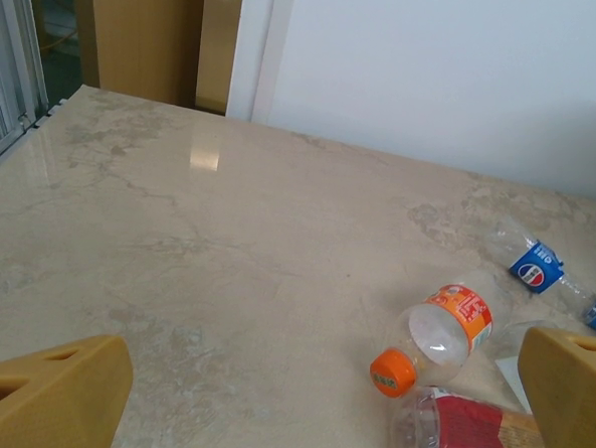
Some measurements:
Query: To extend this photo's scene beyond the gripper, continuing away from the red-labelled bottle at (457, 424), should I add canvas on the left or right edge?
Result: Left.
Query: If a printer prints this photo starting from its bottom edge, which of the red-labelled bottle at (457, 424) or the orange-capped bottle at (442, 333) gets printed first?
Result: The red-labelled bottle.
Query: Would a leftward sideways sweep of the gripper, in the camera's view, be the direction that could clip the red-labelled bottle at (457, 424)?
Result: No.
